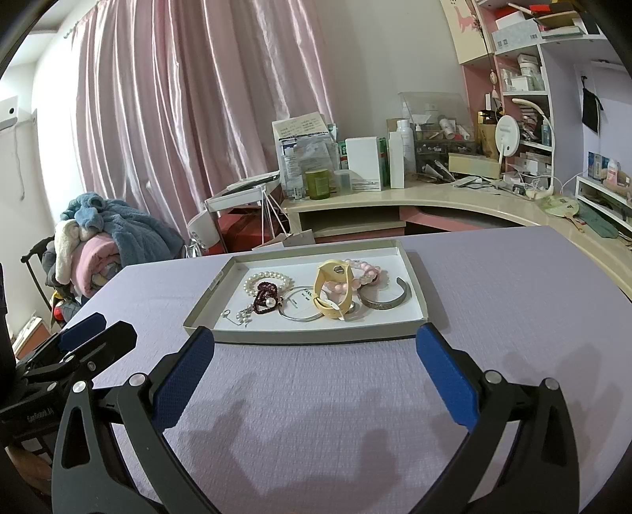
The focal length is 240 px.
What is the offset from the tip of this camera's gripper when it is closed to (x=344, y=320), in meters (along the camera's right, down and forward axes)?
(0.033, 0.039, 0.155)

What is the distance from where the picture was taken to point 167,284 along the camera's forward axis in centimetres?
44.4

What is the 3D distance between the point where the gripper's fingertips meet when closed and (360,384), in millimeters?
119

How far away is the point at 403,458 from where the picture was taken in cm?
13.1

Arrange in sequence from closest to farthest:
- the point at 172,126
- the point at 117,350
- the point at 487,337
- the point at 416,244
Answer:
1. the point at 117,350
2. the point at 487,337
3. the point at 416,244
4. the point at 172,126

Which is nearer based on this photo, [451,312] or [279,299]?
[451,312]

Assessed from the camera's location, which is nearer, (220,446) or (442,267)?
(220,446)

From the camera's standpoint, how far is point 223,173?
1.08m

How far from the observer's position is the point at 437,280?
1.036 ft

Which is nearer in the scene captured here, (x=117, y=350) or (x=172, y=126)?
(x=117, y=350)

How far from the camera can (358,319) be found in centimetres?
28.2

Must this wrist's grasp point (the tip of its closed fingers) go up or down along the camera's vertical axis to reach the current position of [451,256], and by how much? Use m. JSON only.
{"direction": "up", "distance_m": 0.037}

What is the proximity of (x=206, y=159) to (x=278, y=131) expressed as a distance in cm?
41.1

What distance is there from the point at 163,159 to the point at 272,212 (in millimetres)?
779

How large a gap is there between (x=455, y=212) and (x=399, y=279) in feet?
1.64

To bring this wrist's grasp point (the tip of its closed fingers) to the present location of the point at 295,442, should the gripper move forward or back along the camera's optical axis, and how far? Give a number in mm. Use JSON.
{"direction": "forward", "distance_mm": 32}

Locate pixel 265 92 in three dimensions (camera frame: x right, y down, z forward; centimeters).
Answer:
(-23.0, -76.3, 92.5)

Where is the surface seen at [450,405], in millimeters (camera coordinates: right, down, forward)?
(46, 50, 62)

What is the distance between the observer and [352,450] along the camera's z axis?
148mm

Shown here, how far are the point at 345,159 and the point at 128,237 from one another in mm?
969

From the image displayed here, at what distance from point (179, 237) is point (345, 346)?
1250 millimetres

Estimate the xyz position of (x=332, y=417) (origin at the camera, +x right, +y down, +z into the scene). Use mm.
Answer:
(15, 139, 179)

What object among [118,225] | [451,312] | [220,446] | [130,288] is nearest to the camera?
[220,446]

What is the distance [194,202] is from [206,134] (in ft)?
1.12

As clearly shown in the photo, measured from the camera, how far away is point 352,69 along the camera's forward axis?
85.5cm

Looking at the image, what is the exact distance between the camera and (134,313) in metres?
0.37

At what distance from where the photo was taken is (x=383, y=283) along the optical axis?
33.2cm
